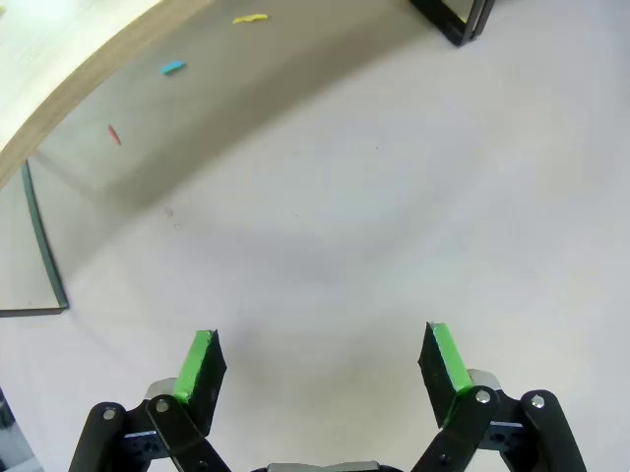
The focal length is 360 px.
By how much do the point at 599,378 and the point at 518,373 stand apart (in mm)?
83

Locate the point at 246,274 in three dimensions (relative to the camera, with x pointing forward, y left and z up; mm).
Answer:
(240, 47, -23)

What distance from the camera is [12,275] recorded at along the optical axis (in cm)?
27.0

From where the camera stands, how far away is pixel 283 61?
251 millimetres

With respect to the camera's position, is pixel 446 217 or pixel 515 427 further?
pixel 446 217

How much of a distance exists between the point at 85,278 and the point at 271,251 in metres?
0.166

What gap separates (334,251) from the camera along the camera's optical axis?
235mm

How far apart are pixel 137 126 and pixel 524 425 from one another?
1.029 ft

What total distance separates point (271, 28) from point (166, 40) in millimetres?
98

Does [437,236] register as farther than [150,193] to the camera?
No

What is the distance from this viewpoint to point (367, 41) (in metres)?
0.245

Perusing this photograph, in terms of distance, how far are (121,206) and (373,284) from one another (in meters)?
0.203

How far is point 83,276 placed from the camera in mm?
257

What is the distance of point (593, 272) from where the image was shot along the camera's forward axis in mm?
211

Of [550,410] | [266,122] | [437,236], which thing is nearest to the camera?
[550,410]

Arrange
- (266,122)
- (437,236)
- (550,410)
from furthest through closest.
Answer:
(266,122) > (437,236) > (550,410)

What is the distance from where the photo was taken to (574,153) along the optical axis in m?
0.219

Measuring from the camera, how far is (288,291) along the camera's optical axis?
23.6 centimetres

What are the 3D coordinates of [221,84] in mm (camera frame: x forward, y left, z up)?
(256, 73, 123)

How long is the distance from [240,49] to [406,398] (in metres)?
0.291

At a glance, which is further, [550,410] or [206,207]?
[206,207]

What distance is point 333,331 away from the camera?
0.757ft

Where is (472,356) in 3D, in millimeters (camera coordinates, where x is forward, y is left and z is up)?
(218, -107, -78)
